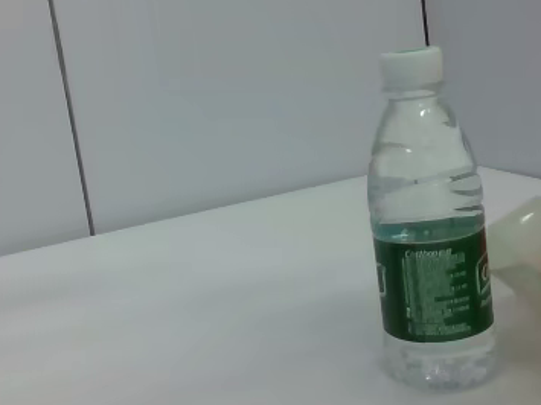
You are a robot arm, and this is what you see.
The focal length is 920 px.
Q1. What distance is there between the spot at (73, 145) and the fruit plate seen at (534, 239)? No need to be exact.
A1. 19 inches

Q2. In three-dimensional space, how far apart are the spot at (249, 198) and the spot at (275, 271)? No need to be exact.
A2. 10 inches

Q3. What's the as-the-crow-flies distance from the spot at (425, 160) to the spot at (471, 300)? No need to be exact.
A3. 3 inches

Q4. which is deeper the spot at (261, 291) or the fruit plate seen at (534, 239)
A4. the spot at (261, 291)

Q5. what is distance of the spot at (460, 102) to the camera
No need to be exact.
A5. 39 inches

